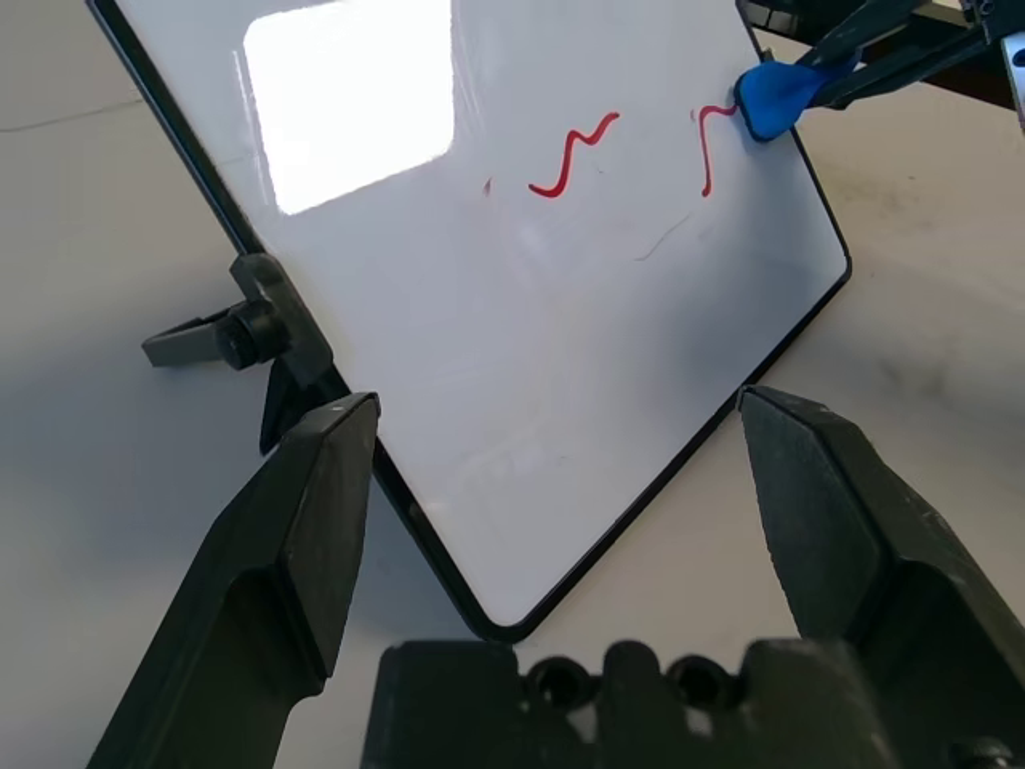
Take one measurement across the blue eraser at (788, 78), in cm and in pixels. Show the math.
Physical size ~ 1.6 cm
Edges: (771, 61), (810, 101)
Size in pixels = sqrt((810 - 771)**2 + (101 - 61)**2) = 56 px
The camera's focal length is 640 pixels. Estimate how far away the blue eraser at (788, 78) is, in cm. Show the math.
Depth = focal length * physical size / size in pixels = 640 * 1.6 / 56 = 18.3 cm
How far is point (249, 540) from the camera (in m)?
0.06
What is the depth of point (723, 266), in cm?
16.7
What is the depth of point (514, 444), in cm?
11.9
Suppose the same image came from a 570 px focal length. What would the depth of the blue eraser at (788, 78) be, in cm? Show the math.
Depth = focal length * physical size / size in pixels = 570 * 1.6 / 56 = 16.3 cm
